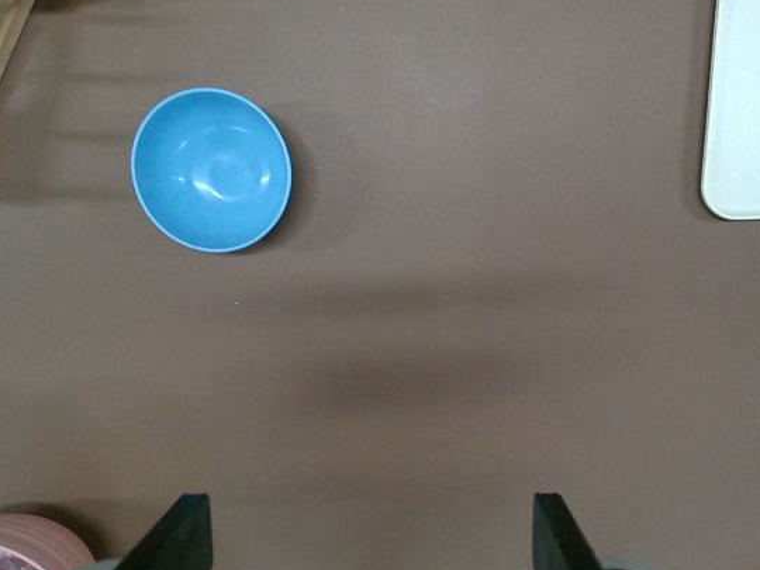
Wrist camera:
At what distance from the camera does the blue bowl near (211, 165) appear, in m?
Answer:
0.494 metres
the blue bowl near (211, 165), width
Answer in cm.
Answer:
13.3 centimetres
